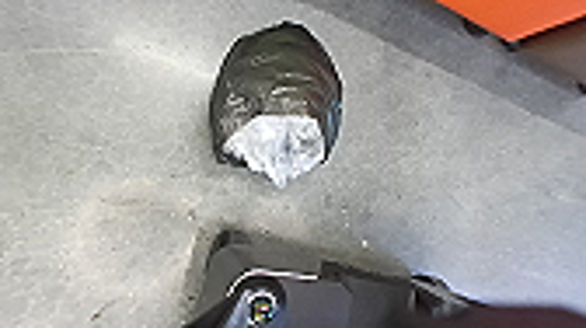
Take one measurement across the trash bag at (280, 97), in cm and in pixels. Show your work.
Real span ~ 33.7 cm
Edge pixels: (251, 170), (308, 31)
Apparent span = sqrt((308 - 251)**2 + (170 - 31)**2) = 150 px
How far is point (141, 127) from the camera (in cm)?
73.3
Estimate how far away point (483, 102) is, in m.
1.129
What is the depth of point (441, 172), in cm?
105.0
